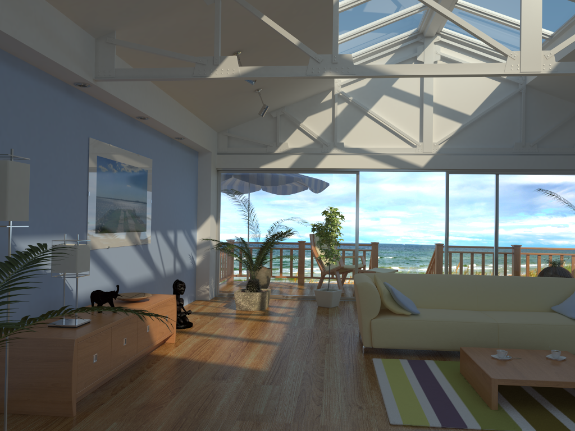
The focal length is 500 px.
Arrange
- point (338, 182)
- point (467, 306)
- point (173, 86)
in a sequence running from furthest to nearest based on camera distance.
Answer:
1. point (338, 182)
2. point (173, 86)
3. point (467, 306)

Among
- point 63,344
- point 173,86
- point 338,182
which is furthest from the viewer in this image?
point 338,182

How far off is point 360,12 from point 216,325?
406 cm

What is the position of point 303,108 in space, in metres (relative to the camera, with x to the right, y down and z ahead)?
(0.25, -1.66, 7.67)

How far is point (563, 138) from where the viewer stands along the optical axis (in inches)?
287

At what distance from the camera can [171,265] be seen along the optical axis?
6.27 meters

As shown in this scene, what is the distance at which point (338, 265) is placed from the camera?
7.61 metres

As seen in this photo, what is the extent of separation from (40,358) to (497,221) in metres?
6.37

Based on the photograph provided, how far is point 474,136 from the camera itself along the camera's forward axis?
7423mm

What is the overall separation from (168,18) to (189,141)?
2.60m

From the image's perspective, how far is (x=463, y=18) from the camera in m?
6.80

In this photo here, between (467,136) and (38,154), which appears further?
(467,136)

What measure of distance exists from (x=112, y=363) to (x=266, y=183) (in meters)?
4.65

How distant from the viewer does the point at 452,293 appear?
4970mm

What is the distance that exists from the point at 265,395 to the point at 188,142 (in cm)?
401

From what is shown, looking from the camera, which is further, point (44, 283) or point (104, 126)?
point (104, 126)

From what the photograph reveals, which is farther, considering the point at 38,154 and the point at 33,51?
the point at 38,154

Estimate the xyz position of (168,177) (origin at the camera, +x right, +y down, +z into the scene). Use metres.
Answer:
(-1.46, -0.47, 6.10)

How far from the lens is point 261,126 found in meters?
7.73

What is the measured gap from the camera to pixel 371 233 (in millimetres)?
14043

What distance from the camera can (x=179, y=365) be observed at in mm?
4009

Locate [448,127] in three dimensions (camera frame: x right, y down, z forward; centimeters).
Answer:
(242, -132, 746)

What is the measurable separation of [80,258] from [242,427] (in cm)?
151
